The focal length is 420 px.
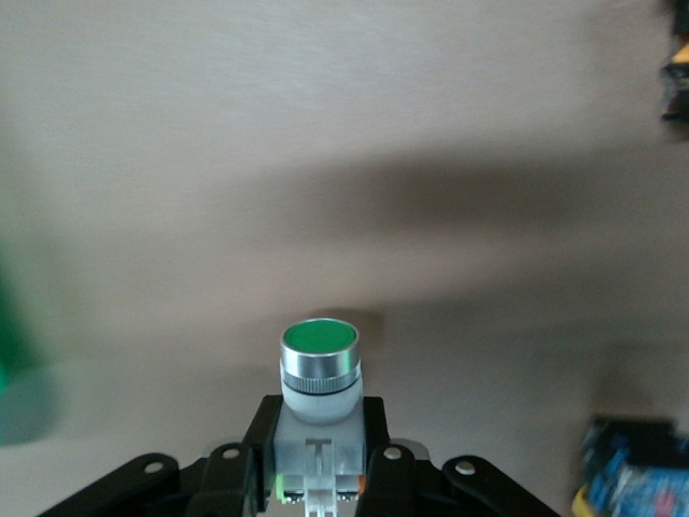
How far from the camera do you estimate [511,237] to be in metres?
0.154

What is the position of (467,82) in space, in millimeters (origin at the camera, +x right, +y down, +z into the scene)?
(40, -60, 137)

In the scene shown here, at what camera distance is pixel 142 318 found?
0.179 m

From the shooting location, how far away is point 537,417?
0.178m

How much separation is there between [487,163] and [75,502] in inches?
5.97

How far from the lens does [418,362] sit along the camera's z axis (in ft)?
0.572

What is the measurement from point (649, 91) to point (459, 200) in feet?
0.225

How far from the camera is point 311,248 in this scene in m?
0.162

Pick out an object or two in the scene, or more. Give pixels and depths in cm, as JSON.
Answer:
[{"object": "green button", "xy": [319, 372], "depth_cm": 13.6}]

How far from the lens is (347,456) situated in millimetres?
133

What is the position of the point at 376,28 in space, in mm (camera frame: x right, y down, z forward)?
(9, -76, 134)

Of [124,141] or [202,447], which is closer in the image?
[124,141]

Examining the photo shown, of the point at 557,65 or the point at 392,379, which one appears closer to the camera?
the point at 557,65

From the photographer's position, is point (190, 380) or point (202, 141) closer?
point (202, 141)

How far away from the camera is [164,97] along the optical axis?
0.484ft

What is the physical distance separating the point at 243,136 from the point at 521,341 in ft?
0.438

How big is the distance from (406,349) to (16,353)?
0.177 meters

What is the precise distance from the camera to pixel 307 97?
5.64 inches
